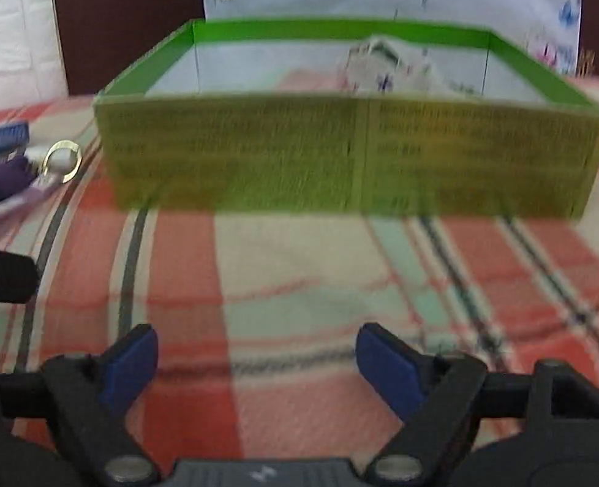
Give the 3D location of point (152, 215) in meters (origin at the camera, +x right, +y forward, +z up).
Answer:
(-0.079, 0.237, 0.015)

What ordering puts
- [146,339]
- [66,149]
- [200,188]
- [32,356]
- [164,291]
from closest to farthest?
[146,339]
[32,356]
[164,291]
[200,188]
[66,149]

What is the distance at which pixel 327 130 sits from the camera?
20.8 cm

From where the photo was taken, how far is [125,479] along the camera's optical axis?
54mm

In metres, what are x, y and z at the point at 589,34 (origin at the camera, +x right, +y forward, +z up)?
(0.392, 0.471, 0.270)

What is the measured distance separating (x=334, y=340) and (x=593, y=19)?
0.577 metres

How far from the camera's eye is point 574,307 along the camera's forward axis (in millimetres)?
183

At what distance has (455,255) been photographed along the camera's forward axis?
0.214 metres

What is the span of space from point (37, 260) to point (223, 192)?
0.103 meters

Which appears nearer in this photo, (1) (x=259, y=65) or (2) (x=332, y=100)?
(2) (x=332, y=100)

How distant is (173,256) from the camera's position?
0.211 meters

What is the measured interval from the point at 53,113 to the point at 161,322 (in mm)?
325

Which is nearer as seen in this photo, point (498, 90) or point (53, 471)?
point (53, 471)

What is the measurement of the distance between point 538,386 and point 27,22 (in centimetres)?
55.6

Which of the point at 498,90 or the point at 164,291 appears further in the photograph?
the point at 498,90

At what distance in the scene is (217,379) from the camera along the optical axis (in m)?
0.159

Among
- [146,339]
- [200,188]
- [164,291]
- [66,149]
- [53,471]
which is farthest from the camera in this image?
[66,149]

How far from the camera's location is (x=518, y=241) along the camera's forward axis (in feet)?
0.729

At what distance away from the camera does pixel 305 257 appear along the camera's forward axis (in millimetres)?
212

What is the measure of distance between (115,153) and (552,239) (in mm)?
237

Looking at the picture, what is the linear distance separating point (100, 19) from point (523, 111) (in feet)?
1.374

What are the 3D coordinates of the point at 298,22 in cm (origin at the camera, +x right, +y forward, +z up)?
(0.2, 34.8, 18.3)

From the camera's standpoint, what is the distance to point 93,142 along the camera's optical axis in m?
0.317
